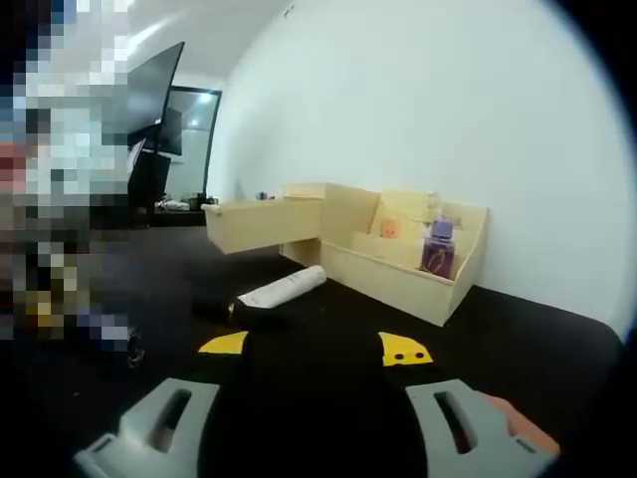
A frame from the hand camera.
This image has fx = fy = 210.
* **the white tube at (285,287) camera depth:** 9.4 in
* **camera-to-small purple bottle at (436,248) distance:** 8.5 in
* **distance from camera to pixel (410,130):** 15.5 in
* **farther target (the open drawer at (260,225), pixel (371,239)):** Pixel (371,239)
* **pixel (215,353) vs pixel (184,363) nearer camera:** Pixel (215,353)
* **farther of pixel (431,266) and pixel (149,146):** Pixel (149,146)
